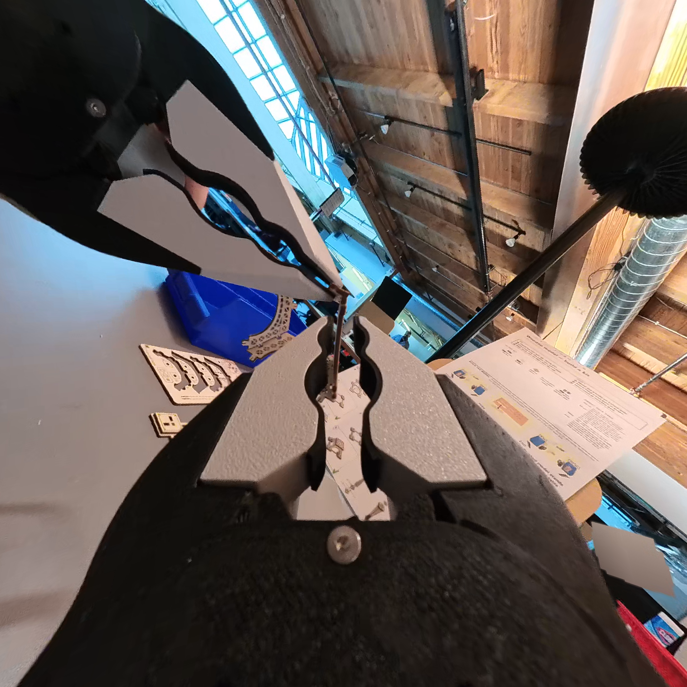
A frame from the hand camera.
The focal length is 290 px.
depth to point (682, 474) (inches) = 175.1
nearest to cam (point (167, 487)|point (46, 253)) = point (167, 487)
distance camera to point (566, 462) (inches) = 17.8
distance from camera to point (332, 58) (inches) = 168.0
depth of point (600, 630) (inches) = 1.7
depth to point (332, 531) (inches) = 2.0
